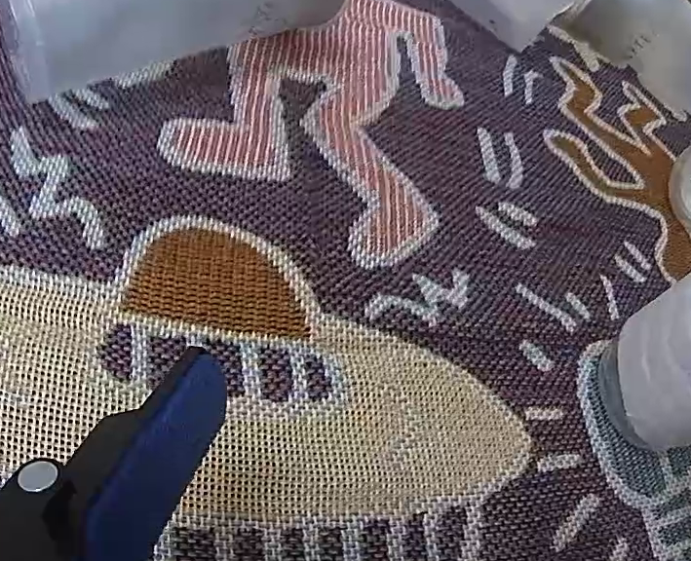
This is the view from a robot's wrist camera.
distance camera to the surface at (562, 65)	38.9 centimetres.
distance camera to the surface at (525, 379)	24.2 centimetres.
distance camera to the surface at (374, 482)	19.9 centimetres.
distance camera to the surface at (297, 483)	19.1 centimetres.
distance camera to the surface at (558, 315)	26.1 centimetres.
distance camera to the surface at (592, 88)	38.9 centimetres.
